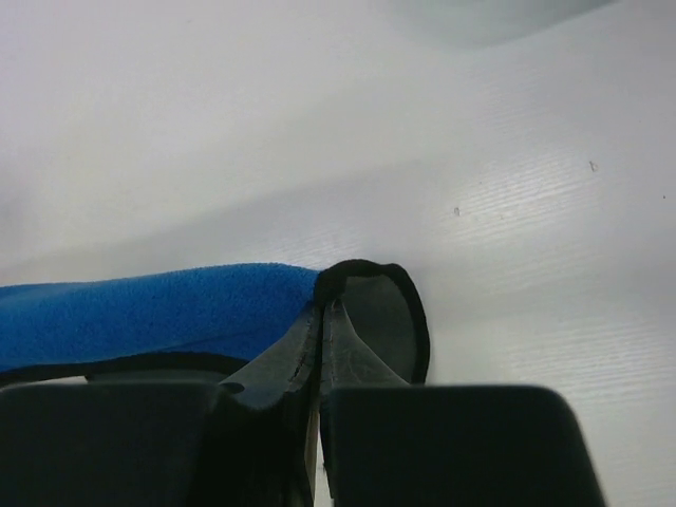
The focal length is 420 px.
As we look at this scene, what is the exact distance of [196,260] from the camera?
1.125 ft

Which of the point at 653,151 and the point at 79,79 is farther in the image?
the point at 79,79

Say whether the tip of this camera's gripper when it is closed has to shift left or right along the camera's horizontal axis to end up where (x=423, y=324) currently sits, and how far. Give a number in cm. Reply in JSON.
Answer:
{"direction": "right", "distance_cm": 6.4}

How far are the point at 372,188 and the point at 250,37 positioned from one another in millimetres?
164

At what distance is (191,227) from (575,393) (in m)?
0.310

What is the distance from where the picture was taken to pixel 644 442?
264mm

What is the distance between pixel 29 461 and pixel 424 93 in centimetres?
31.6

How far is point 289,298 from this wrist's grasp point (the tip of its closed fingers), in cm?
2.2

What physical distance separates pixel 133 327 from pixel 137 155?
0.730ft

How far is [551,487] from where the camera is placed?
29 millimetres

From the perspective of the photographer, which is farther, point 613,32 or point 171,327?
point 613,32

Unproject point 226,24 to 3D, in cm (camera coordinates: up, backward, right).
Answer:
(19.3, -34.5, -9.5)

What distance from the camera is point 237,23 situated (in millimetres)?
343

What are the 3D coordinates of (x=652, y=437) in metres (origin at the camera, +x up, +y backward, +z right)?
(-0.115, -0.263, 0.199)

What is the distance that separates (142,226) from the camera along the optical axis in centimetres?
35.7

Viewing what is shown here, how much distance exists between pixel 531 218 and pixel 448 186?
0.060 m

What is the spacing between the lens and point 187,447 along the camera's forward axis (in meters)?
0.031

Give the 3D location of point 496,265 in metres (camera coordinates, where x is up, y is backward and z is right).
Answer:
(-0.006, -0.288, 0.108)

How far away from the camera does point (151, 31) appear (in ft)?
1.189

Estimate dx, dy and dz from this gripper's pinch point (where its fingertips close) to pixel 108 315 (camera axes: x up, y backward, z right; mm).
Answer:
(-8, -46, -104)

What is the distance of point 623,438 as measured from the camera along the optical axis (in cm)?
26.6

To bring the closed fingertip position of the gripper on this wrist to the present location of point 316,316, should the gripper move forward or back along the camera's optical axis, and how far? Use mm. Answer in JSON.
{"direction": "back", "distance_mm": 25}

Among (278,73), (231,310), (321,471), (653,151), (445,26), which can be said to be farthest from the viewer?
(278,73)

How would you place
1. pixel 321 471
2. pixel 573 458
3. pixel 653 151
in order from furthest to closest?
pixel 653 151
pixel 321 471
pixel 573 458

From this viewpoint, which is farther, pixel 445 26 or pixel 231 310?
pixel 445 26

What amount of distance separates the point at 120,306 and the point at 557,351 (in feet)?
0.866

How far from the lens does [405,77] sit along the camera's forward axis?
30.8 cm
